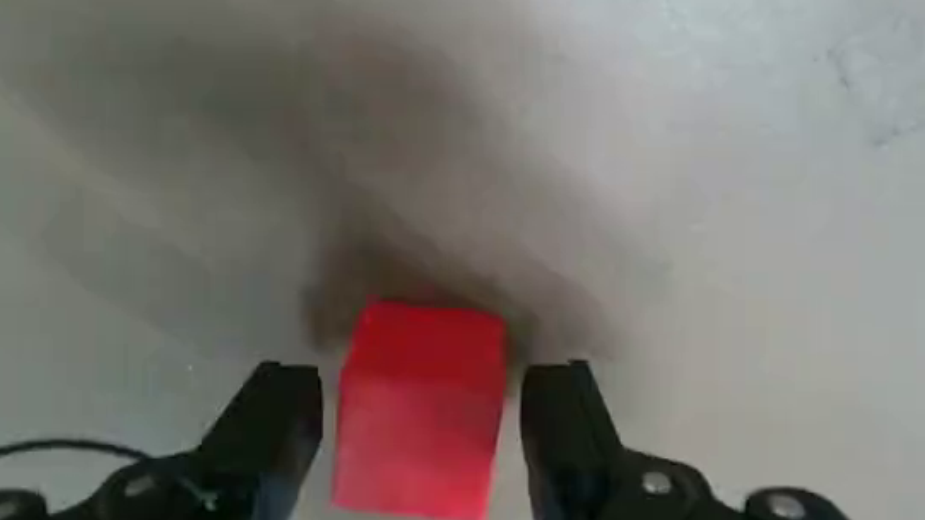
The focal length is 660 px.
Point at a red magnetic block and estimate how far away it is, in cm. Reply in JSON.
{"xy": [424, 368], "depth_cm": 14.1}
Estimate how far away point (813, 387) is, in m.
0.17
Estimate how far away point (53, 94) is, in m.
0.16
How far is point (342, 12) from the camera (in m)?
0.15
